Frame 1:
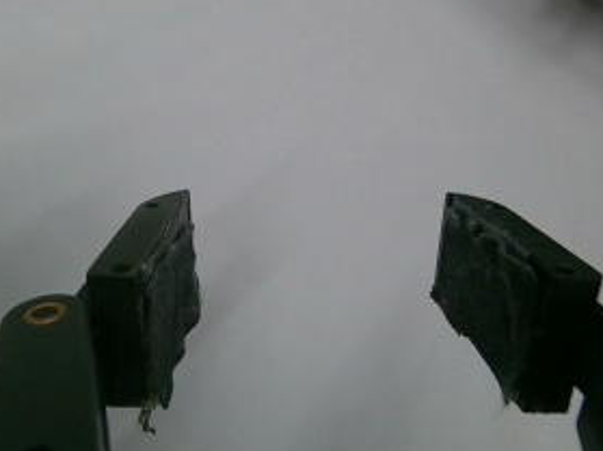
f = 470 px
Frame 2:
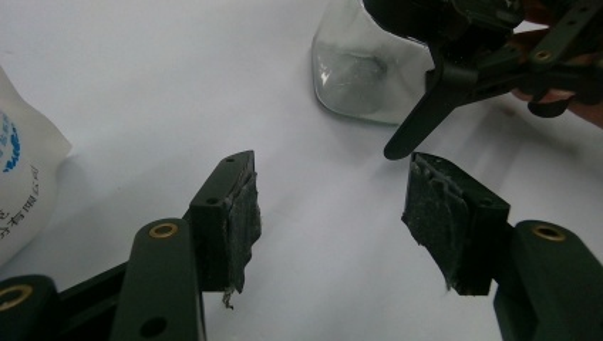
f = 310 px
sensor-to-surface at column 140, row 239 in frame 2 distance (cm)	7
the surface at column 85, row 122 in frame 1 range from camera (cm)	15
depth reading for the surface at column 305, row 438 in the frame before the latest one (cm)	13
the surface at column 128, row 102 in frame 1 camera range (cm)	16
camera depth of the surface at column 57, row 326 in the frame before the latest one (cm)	6
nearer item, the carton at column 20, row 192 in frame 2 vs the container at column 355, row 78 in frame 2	carton
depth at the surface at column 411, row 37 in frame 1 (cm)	25
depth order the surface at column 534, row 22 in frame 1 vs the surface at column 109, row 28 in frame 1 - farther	surface at column 534, row 22 in frame 1
